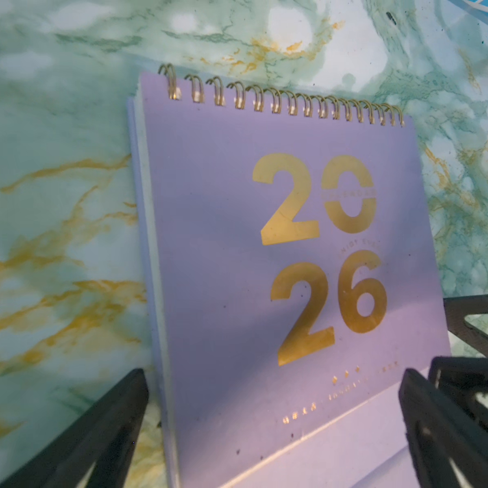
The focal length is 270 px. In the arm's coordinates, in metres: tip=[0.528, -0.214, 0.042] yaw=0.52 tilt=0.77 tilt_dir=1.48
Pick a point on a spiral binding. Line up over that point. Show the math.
Spiral binding: pixel (364, 105)
Going straight down, the gripper lands at: (251, 371)
Error right in the picture ≈ 0.069 m
Error up in the picture ≈ 0.123 m
Picture right, in the arm's axes = (cos(yaw), sin(yaw)) = (cos(0.52), sin(0.52)) = (0.868, 0.497)
Picture up, in the arm's axes = (-sin(yaw), cos(yaw)) = (-0.497, 0.868)
Move = error right × picture right + error up × picture up = 0.069 × (0.868, 0.497) + 0.123 × (-0.497, 0.868) = (-0.001, 0.141) m
Target = tip + move = (0.528, -0.214) + (-0.001, 0.141) = (0.527, -0.073) m
Distance to move = √((-0.001)² + 0.141²) = 0.141 m
Lined up already (within 0.02 m)? 0.141 ≥ 0.02, so no
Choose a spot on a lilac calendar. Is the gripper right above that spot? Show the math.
Lilac calendar: pixel (296, 309)
Going straight down, the gripper lands at: (251, 371)
Error right in the picture ≈ 0.021 m
Error up in the picture ≈ 0.021 m
Picture right, in the arm's axes = (cos(yaw), sin(yaw)) = (cos(0.52), sin(0.52)) = (0.868, 0.497)
Picture up, in the arm's axes = (-sin(yaw), cos(yaw)) = (-0.497, 0.868)
Move = error right × picture right + error up × picture up = 0.021 × (0.868, 0.497) + 0.021 × (-0.497, 0.868) = (0.008, 0.029) m
Target = tip + move = (0.528, -0.214) + (0.008, 0.029) = (0.536, -0.185) m
Distance to move = √(0.008² + 0.029²) = 0.030 m
Lined up (within 0.02 m)? 0.030 ≥ 0.02, so no
